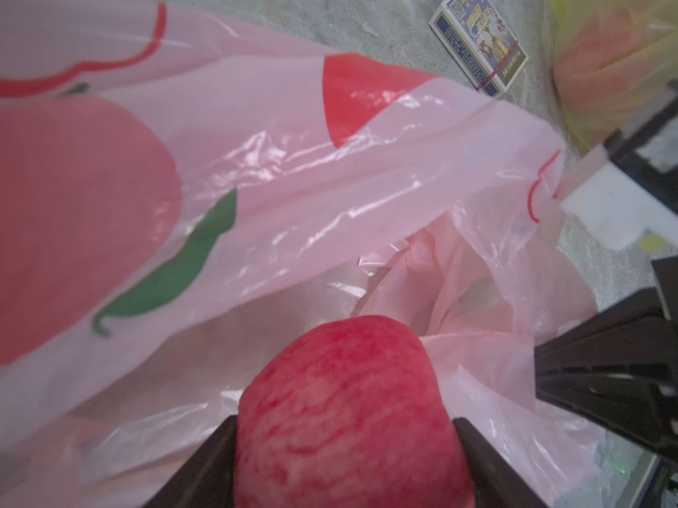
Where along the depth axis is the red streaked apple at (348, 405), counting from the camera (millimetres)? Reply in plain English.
It's 69 millimetres away.
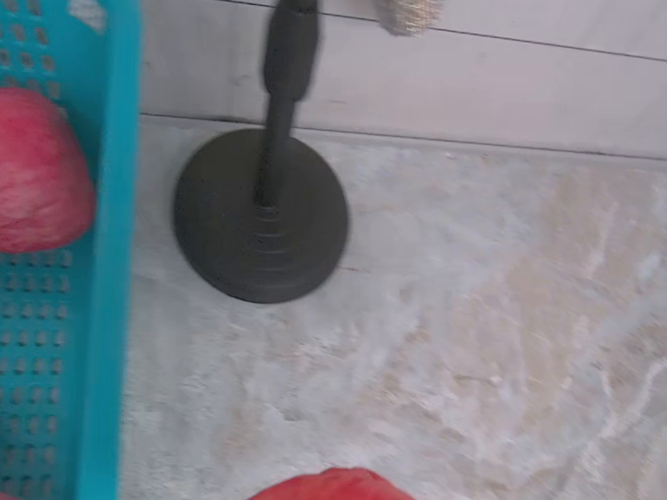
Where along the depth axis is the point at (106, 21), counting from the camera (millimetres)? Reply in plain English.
It's 276 millimetres away.
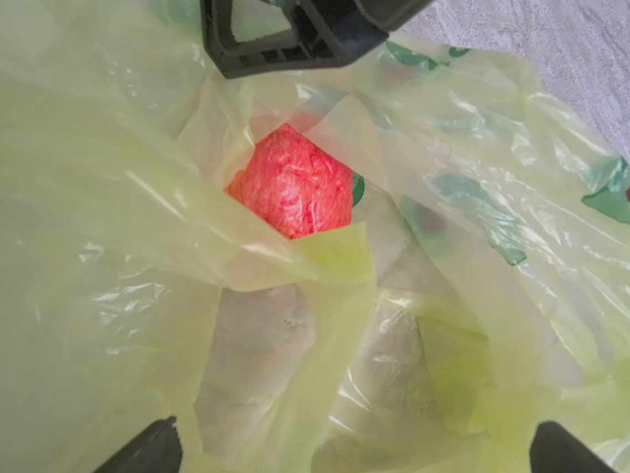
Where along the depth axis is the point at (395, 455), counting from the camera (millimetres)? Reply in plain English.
It's 182 millimetres away.
